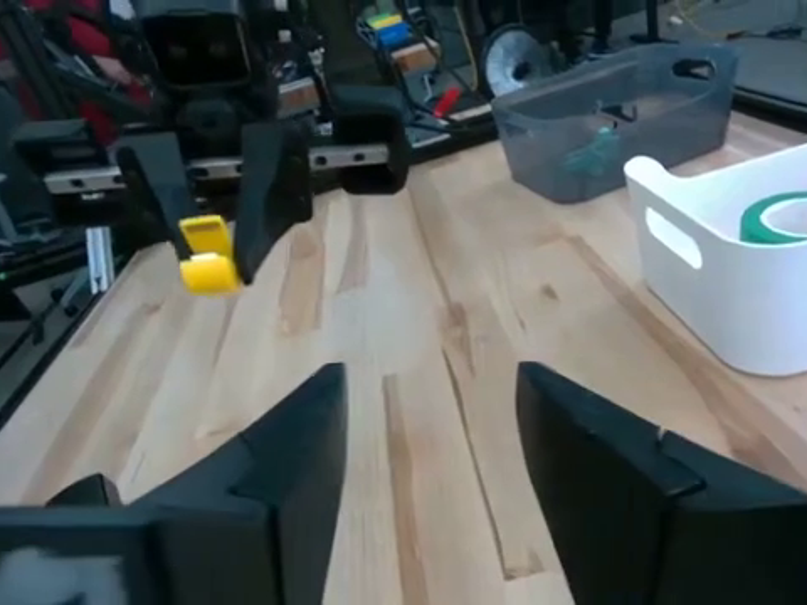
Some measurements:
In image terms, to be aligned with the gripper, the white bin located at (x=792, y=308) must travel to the left.
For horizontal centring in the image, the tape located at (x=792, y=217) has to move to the left.
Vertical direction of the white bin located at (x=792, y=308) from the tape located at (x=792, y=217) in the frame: down
